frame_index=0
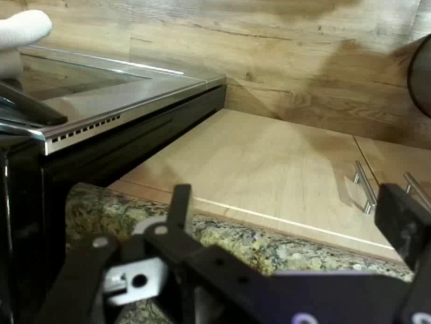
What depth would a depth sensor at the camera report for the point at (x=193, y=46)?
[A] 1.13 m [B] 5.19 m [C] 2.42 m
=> [A] 1.13 m
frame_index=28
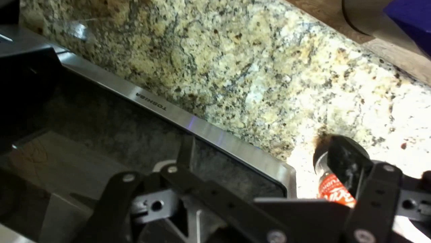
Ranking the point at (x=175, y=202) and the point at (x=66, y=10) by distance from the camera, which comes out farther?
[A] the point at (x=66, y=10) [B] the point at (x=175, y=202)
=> [A] the point at (x=66, y=10)
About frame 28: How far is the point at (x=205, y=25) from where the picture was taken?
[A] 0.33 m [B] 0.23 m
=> [A] 0.33 m
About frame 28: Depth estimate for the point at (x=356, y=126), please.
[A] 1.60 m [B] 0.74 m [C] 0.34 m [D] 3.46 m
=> [C] 0.34 m
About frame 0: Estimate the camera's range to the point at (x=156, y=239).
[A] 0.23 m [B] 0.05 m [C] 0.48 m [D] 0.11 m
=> [D] 0.11 m
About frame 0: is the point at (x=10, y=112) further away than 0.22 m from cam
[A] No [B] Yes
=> [B] Yes
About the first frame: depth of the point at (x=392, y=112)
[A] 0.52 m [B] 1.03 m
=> [B] 1.03 m
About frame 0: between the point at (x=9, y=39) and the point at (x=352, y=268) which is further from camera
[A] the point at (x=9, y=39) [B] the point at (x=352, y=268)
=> [A] the point at (x=9, y=39)
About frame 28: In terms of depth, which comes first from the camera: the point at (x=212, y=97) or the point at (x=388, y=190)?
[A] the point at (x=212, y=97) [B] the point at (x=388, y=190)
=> [B] the point at (x=388, y=190)
